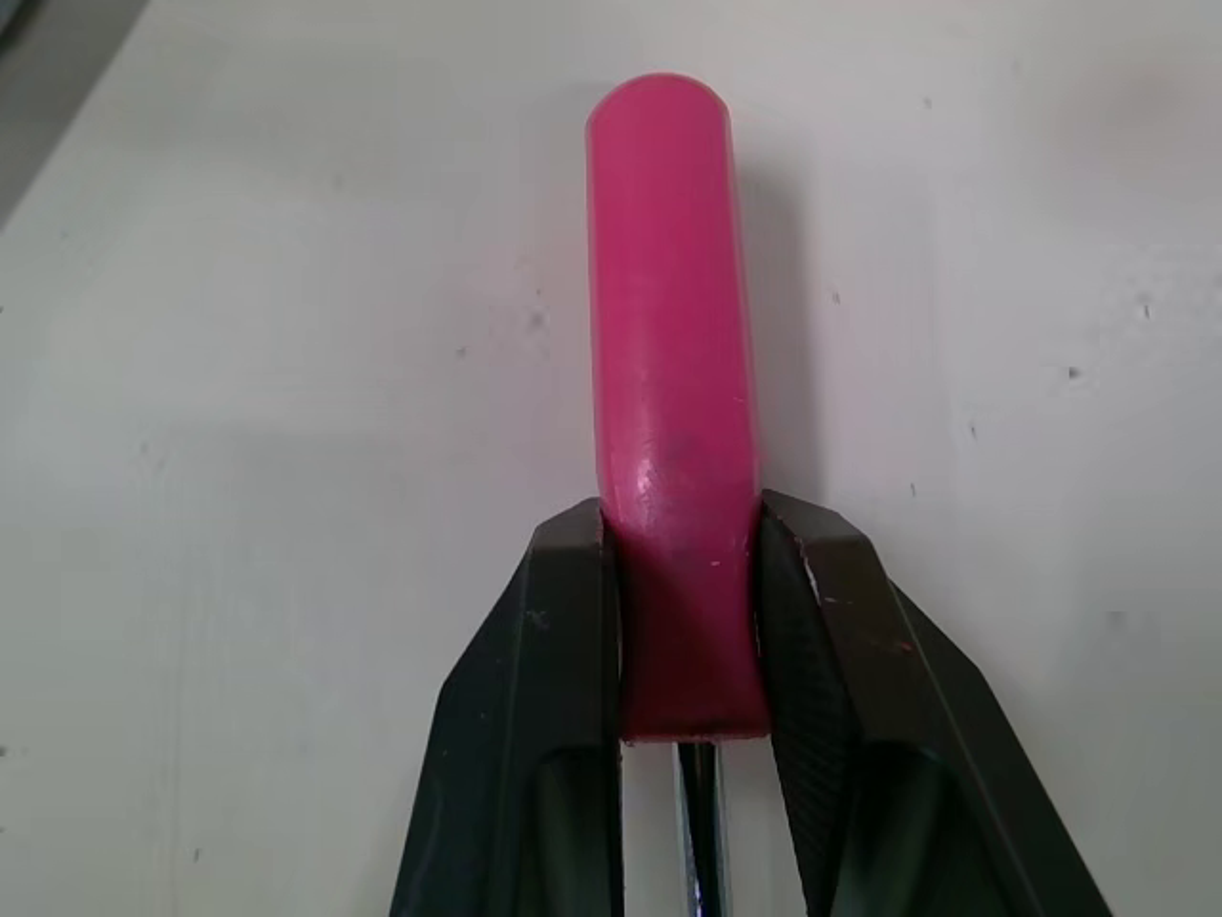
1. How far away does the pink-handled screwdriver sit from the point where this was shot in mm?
Roughly 94 mm from the viewpoint.
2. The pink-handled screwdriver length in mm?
About 85 mm, I think.
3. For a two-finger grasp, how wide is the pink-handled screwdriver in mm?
My estimate is 19 mm.
